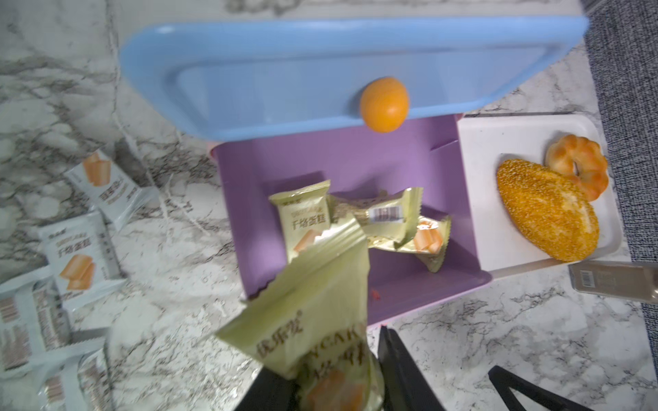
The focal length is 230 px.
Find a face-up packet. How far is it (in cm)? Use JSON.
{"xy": [78, 247], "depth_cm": 22.3}
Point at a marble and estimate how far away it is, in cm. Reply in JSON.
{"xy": [563, 337], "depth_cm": 33.6}
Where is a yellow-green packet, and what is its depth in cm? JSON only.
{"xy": [300, 204], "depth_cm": 19.0}
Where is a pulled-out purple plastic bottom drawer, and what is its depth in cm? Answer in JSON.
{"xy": [368, 161], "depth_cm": 22.1}
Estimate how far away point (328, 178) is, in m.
0.216
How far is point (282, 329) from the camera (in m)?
0.064
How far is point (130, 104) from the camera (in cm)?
26.2
